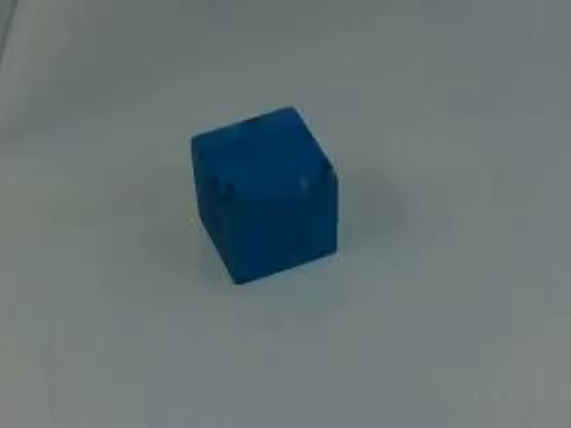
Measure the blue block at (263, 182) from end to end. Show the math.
Real size: about 6.8 cm
Edges: (243, 121), (292, 268)
Size in the image = sqrt((292 - 243)^2 + (268 - 121)^2) = 155 px
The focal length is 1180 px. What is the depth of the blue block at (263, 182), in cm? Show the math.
Distance = focal length * real size / size in the image = 1180 * 6.8 / 155 = 51.8 cm
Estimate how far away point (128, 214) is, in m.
0.554
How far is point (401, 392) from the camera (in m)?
0.480
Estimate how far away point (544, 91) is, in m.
0.599
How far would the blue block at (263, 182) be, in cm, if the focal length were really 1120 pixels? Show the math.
Distance = focal length * real size / size in the image = 1120 * 6.8 / 155 = 49.1 cm
